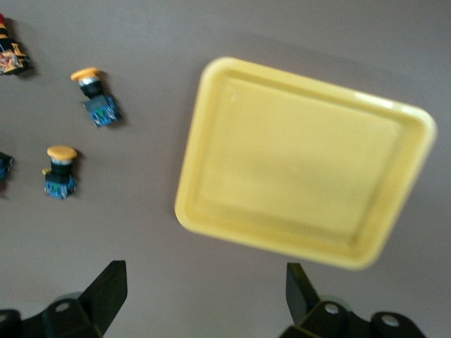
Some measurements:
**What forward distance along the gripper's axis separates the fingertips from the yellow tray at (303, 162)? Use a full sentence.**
Looking down the gripper's axis, the fingertips are behind the yellow tray at (303, 162) by 10.4 inches.

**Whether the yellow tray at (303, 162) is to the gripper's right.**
yes

